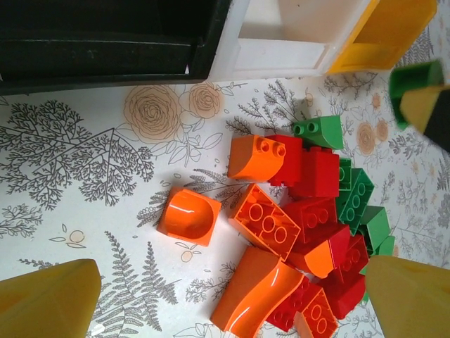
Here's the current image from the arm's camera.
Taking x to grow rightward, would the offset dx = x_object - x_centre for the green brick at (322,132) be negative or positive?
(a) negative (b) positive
(b)
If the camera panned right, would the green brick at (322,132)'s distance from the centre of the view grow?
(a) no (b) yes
(a)
